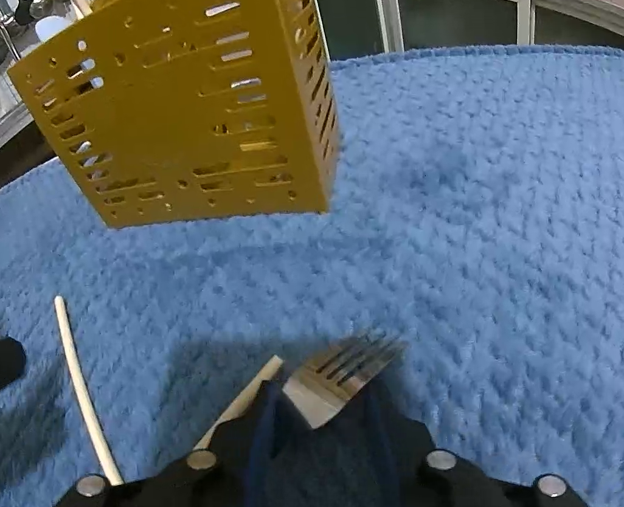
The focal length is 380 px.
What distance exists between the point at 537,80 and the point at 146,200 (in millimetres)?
310

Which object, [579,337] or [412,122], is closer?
[579,337]

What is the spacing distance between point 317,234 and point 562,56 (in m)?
0.335

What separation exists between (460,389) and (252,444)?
7.4 cm

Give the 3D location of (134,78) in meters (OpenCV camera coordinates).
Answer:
(-0.078, -0.079, 0.139)

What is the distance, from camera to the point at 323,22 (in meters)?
1.022

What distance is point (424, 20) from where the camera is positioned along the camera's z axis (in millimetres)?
1013

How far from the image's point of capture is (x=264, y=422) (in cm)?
9.2

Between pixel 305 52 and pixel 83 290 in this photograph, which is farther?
pixel 83 290

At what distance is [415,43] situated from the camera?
1.115 m

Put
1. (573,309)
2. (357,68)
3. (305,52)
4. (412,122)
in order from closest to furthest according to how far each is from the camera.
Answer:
(573,309)
(305,52)
(412,122)
(357,68)

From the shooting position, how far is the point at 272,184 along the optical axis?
0.180 meters

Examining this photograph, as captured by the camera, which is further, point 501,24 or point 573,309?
point 501,24

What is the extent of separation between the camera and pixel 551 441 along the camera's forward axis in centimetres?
9.5

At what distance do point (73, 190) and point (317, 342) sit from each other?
269mm

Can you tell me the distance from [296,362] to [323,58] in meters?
0.152

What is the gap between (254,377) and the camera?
0.444 ft

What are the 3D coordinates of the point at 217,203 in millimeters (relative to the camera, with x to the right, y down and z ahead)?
(-50, -27, 194)

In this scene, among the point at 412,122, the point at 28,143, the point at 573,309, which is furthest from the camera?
the point at 28,143

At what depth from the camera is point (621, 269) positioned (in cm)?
12.9

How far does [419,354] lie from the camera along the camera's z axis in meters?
0.128

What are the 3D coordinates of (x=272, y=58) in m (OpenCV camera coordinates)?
(-0.015, -0.076, 0.130)

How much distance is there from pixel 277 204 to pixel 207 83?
7.2cm
